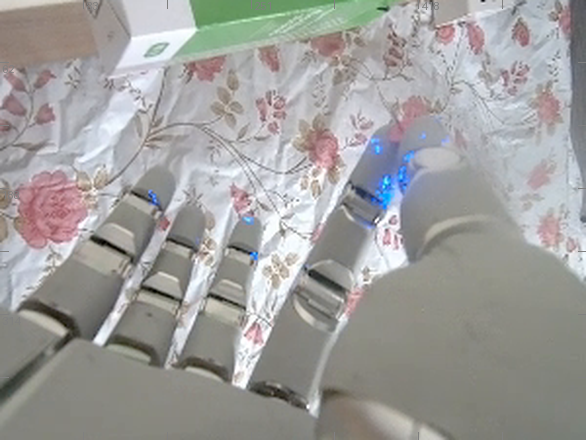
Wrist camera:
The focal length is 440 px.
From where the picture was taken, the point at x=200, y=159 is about 59.0 centimeters away.
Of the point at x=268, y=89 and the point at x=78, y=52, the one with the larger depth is the point at x=268, y=89.
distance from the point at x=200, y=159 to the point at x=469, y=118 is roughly 55.9 centimeters
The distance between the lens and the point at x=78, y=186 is 51.8 centimeters.
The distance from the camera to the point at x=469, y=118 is 88.7 centimeters.
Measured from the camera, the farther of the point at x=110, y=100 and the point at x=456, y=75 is the point at x=456, y=75.
